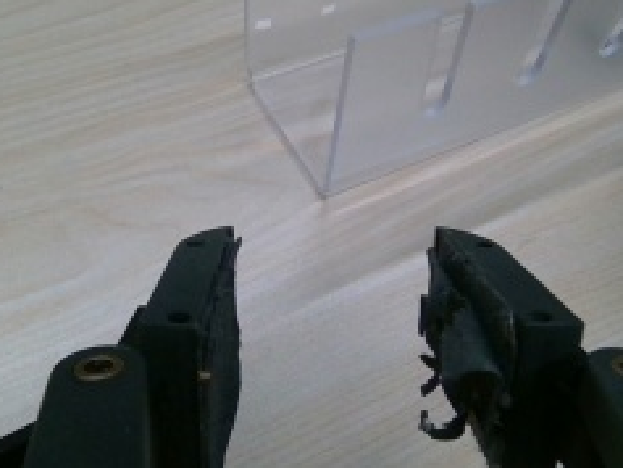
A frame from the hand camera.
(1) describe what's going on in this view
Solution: two black gripper fingers reach in from the bottom of the frame, held apart with nothing between them. beyond them, a clear plastic piece with slots cut in it sits on a light wood-look surface.
(2) Say which is nearer to the lens: the surface at (224,209) or the surface at (27,411).
Solution: The surface at (27,411) is closest.
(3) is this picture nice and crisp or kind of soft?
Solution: it's kind of soft, with blurry fine detail.
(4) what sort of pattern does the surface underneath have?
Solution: it has a pale wood grain pattern with soft streaks running across it.
